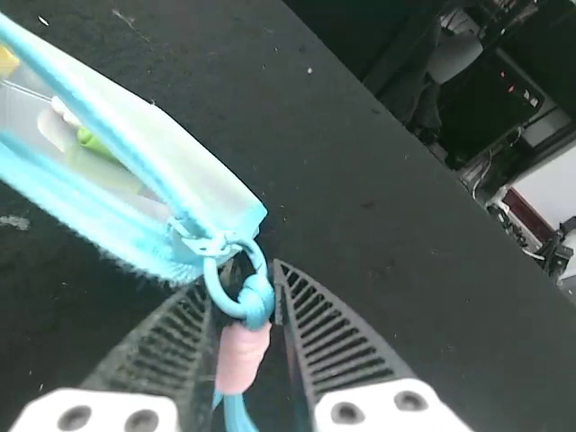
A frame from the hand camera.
Tell me which of point x=452, y=196 and point x=118, y=293 sits nearer to the lens. -> Point x=118, y=293 is closer to the camera.
Distance of point x=329, y=138 relative to point x=88, y=357 (millimetres)? -> Best guess: 271 millimetres.
Give me the direct distance from point x=118, y=293 to point x=198, y=111. (in millimetres) -> Estimated: 172 millimetres.
In the actual world, point x=452, y=196 is how far from point x=178, y=369 (millimetres)? -> Looks like 379 millimetres.
what depth is point x=178, y=369 at
(in millimetres) -> Looks like 88 millimetres.
Estimate the distance between the camera and point x=519, y=267. (in millimetres) -> It's roughly 394 millimetres from the lens.
